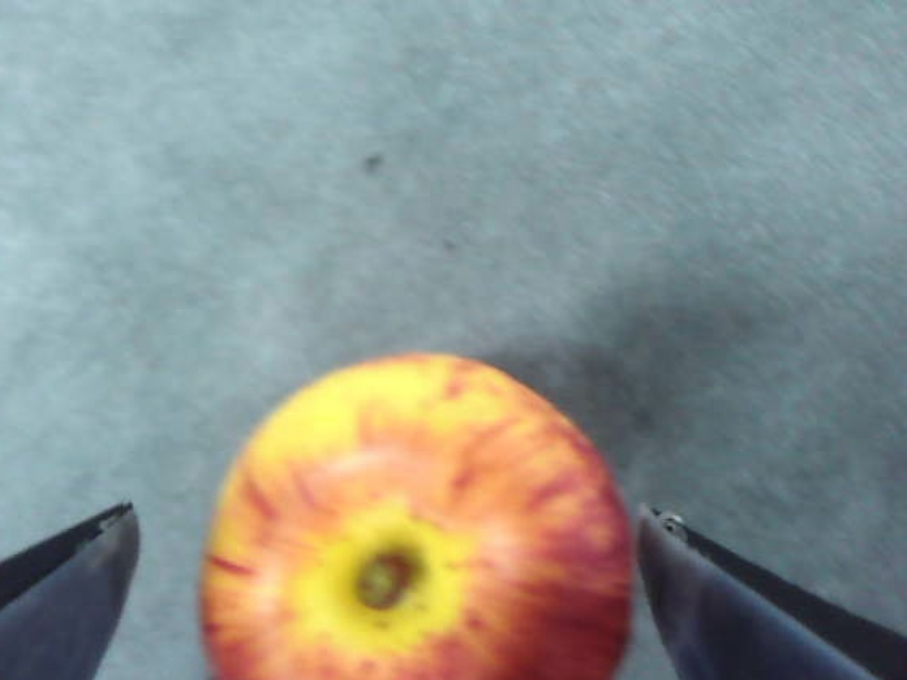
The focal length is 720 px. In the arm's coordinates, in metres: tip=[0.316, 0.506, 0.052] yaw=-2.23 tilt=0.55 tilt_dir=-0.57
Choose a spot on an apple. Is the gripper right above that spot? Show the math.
Apple: at (416, 550)
Going straight down, the gripper lands at: (403, 524)
Error right in the image ≈ 0.002 m
Error up in the image ≈ -0.003 m
Image right, in the arm's axes = (cos(yaw), sin(yaw)) = (cos(-2.23), sin(-2.23)) = (-0.612, -0.790)
Image up, in the arm's axes = (-sin(yaw), cos(yaw)) = (0.790, -0.612)
Move = error right · image right + error up · image up = 0.002 · (-0.612, -0.790) + (-0.003) · (0.790, -0.612) = (-0.004, 0.000) m
Goal = tip + move = (0.316, 0.506) + (-0.004, 0.000) = (0.312, 0.506) m
Distance to move = √((-0.004)² + 0.000²) = 0.004 m
Lined up (within 0.02 m)? 0.004 < 0.02, so yes
